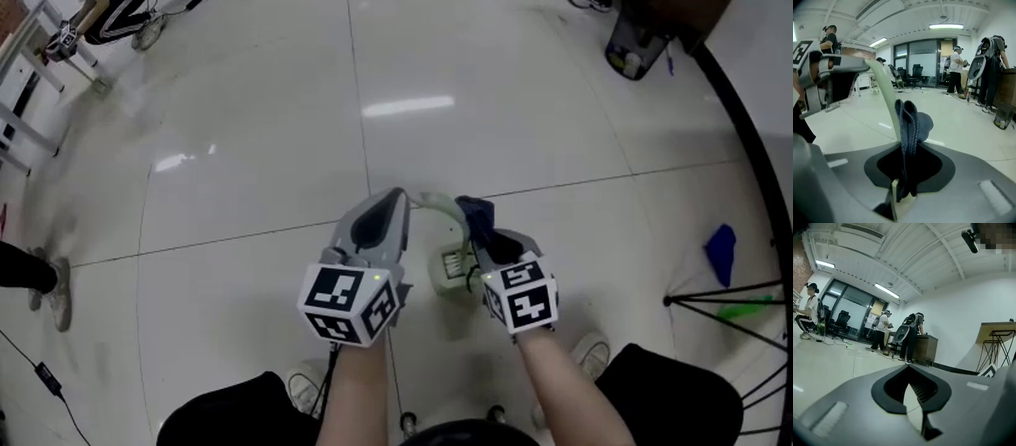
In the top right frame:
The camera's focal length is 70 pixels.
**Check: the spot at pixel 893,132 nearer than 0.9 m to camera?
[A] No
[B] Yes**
B

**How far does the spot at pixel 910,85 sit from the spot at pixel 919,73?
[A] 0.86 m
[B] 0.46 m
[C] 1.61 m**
A

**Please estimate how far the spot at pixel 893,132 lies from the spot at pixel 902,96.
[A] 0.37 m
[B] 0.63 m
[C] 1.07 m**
C

